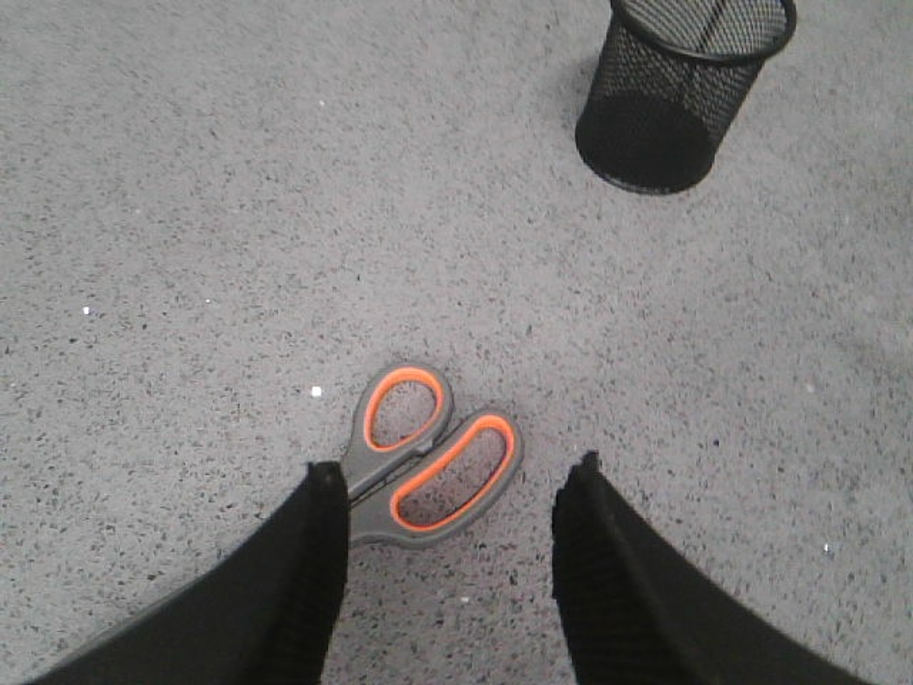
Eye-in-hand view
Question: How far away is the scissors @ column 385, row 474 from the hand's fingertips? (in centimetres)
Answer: 18.6

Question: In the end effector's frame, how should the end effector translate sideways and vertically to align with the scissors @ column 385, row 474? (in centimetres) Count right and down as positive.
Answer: (-2.8, 9.6)

